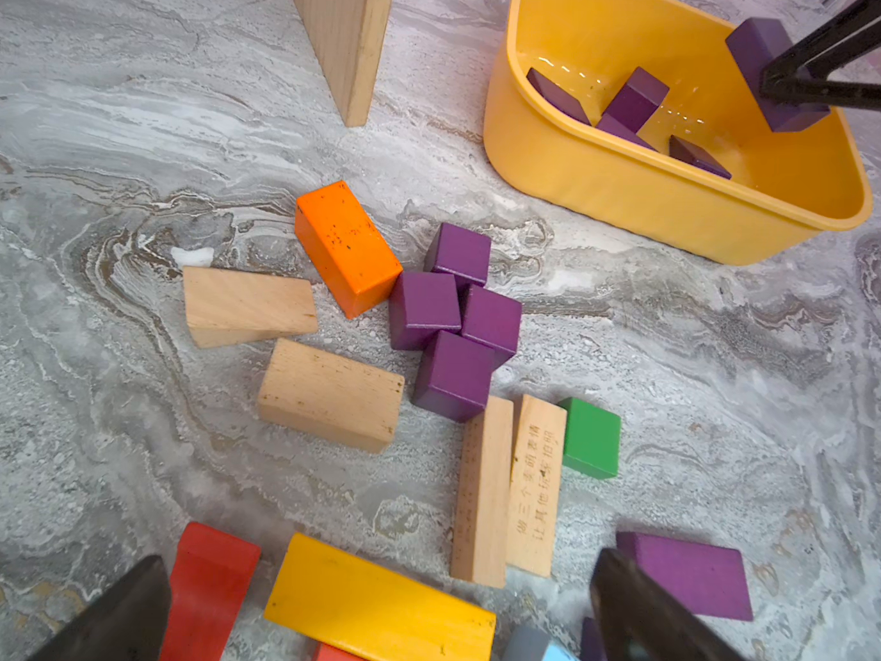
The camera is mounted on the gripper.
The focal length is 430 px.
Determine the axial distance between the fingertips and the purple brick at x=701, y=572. Something like 0.071 m.
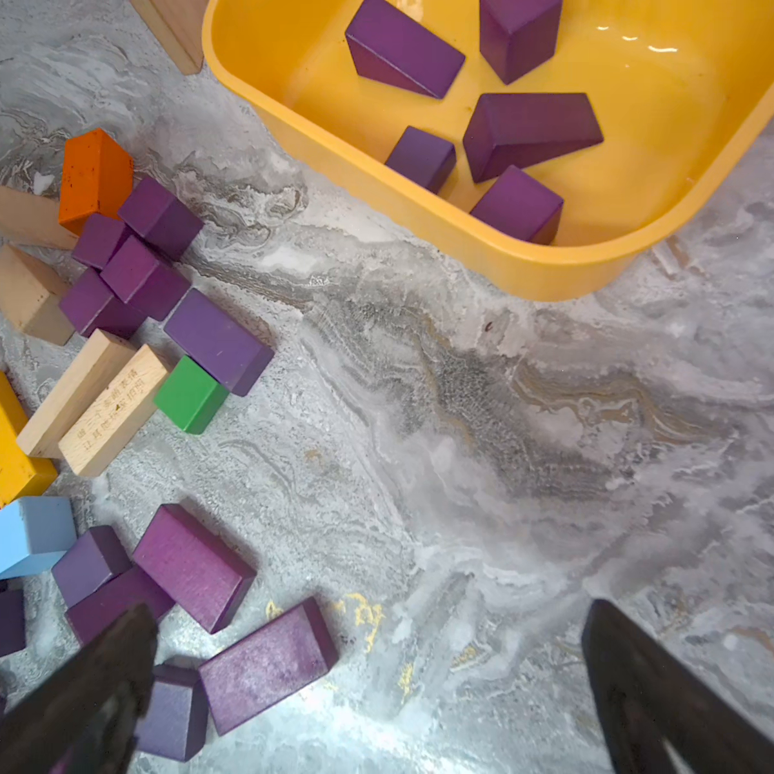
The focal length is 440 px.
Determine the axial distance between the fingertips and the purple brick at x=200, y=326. Something like 0.166 m.
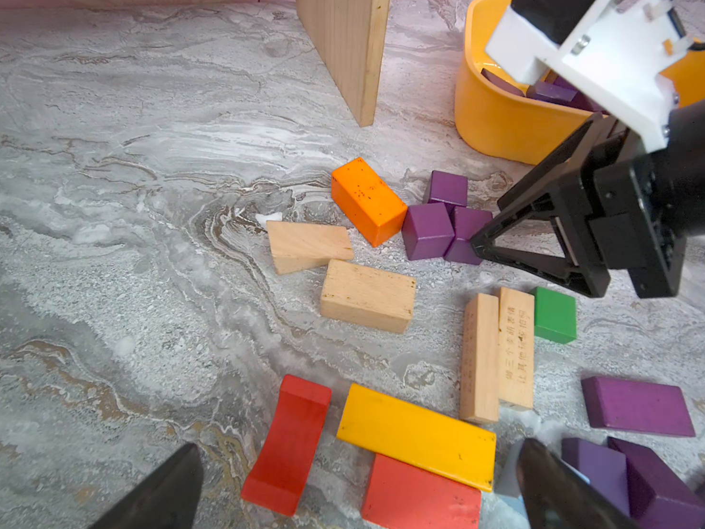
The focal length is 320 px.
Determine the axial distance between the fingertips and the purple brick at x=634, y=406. Something like 0.085 m.
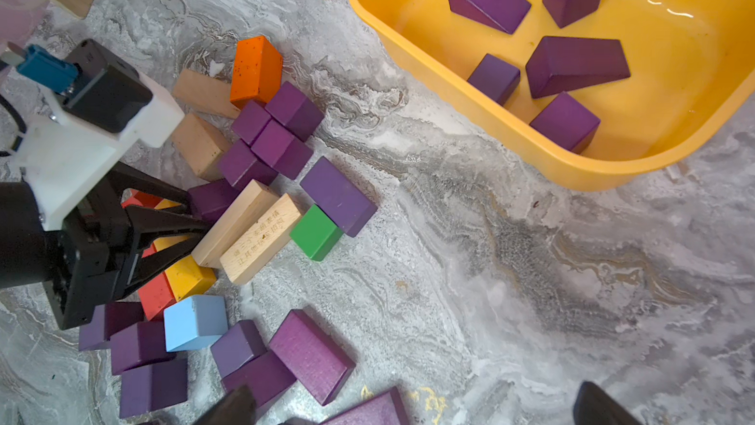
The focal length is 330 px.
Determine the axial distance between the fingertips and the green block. Something like 0.152 m.
